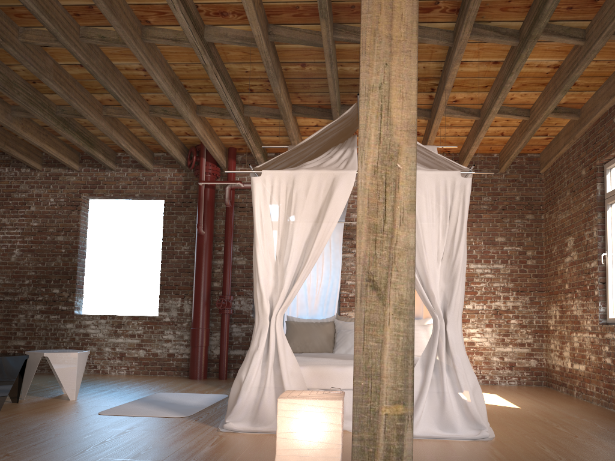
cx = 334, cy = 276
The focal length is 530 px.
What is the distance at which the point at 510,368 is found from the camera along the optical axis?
7.54m

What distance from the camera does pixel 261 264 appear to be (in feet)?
14.0

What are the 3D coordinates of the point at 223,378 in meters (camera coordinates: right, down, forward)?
(-1.56, 1.45, 7.51)

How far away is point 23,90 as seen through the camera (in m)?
5.91

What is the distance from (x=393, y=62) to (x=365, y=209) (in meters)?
0.75

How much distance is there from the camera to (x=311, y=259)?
429 centimetres

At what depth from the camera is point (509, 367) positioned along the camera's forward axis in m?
7.54

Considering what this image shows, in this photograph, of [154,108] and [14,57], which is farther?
[154,108]

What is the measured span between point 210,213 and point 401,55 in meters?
5.51

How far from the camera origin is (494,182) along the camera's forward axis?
7.78m

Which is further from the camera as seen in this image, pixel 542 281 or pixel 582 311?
pixel 542 281

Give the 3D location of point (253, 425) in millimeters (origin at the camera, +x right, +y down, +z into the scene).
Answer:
(-619, 1166, 4126)

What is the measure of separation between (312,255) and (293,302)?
2343mm

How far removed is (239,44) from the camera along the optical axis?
492 cm

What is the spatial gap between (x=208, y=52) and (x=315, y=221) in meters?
2.04

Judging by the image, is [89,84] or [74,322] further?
[74,322]

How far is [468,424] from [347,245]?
416 cm

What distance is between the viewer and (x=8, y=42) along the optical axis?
4791mm

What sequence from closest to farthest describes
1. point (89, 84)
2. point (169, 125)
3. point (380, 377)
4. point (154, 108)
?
point (380, 377), point (89, 84), point (154, 108), point (169, 125)

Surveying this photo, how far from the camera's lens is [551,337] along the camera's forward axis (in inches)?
287

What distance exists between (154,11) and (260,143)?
9.45 ft

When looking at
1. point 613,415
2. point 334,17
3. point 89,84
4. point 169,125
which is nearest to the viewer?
point 334,17

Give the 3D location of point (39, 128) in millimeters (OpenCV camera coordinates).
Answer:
(-3988, -1998, 7171)
